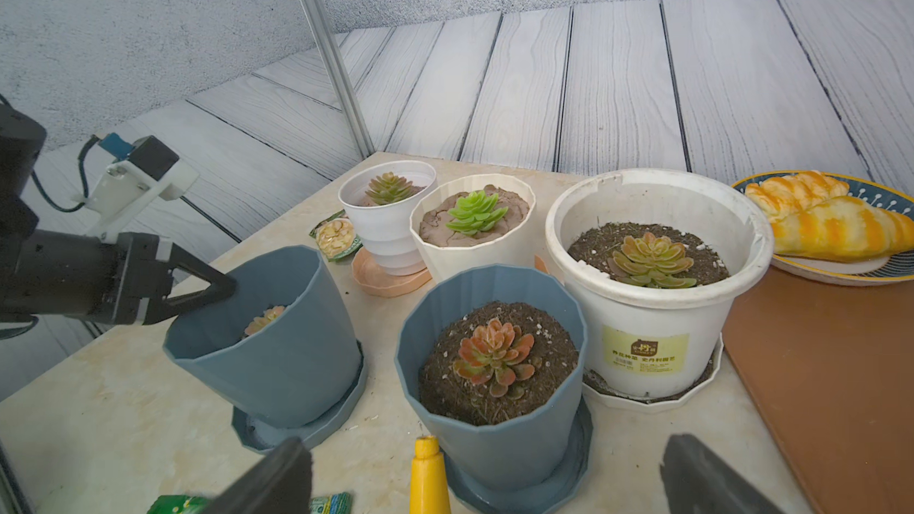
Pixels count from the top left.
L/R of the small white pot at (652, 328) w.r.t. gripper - Right
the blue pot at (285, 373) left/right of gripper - Left
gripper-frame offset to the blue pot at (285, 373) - 174 mm left, 147 mm down and 162 mm forward
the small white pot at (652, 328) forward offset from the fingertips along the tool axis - 148 mm
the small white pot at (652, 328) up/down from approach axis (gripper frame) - 89 mm down
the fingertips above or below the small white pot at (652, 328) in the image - Below
